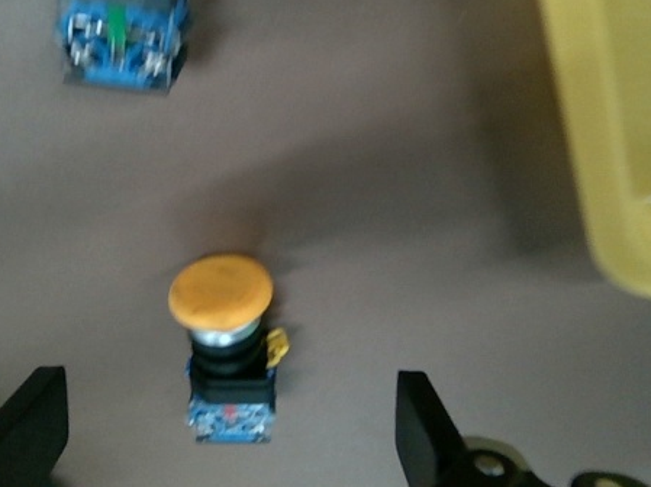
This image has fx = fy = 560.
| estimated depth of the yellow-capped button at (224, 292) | 8.0 inches. |
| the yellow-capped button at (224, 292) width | 1.5 inches. |
